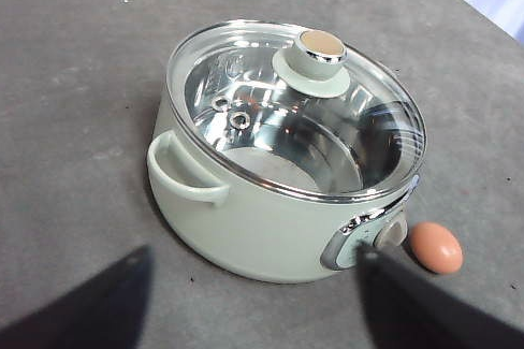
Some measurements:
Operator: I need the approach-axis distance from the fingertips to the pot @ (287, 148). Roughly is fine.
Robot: 40 cm.
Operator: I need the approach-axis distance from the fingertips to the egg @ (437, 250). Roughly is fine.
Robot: 32 cm.
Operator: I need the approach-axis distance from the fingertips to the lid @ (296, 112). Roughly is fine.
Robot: 39 cm.
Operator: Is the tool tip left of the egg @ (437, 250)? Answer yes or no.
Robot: Yes.
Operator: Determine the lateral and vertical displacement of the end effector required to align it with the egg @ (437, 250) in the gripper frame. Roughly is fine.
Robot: Right 19 cm; down 19 cm.
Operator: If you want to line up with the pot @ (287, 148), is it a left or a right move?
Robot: Right.
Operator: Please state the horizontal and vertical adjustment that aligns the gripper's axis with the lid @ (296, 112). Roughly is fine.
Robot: Right 5 cm; down 6 cm.
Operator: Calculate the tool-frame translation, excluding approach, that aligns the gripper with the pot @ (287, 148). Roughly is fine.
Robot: Right 4 cm; down 11 cm.
